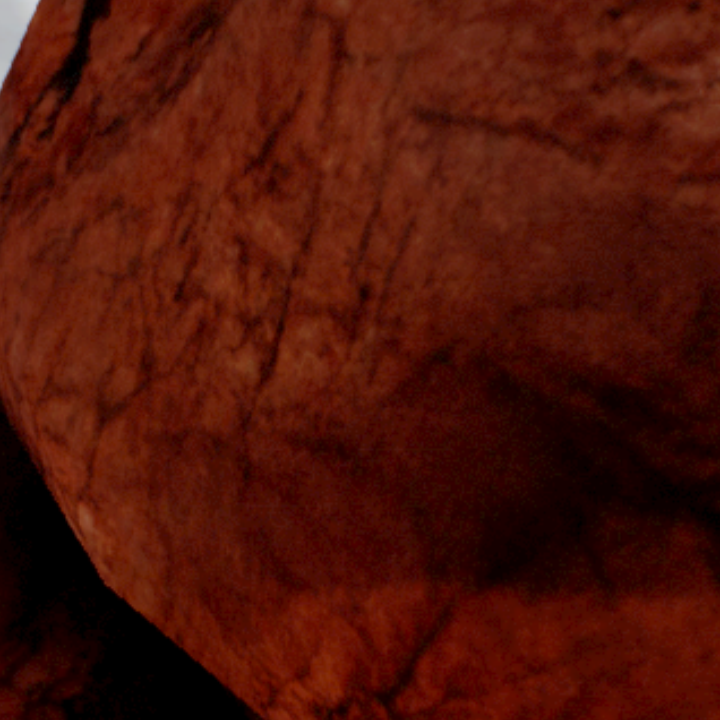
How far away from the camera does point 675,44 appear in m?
3.71

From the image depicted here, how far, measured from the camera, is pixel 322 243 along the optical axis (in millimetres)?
4750

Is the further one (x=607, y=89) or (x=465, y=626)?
(x=465, y=626)

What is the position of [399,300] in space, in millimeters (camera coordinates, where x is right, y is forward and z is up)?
(205, 4372, 348)

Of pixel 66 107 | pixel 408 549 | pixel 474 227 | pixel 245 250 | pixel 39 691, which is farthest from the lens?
pixel 39 691

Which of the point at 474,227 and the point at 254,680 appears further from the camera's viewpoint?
the point at 254,680

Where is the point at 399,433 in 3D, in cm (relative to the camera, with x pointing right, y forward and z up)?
(21, 442, -45)

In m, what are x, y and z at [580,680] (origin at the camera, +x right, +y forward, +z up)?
(1.17, 4.07, -1.75)

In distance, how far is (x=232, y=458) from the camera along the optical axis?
5.19 m

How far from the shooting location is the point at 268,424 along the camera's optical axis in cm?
497

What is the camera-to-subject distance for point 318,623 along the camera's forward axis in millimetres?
4847

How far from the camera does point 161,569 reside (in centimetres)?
571

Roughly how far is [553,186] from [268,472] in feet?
8.44

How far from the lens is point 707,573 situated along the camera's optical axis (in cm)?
376

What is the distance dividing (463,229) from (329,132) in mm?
1254

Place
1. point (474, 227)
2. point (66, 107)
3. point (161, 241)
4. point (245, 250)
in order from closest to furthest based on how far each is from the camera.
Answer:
1. point (474, 227)
2. point (245, 250)
3. point (161, 241)
4. point (66, 107)

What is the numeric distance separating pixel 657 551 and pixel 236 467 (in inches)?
108

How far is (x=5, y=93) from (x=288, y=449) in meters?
5.14

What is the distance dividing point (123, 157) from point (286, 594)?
3.77m

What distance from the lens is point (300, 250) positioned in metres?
4.88

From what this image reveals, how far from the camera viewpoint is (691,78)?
3631 mm

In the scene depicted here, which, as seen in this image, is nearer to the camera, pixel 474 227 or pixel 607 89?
pixel 607 89

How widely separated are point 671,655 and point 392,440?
1821mm
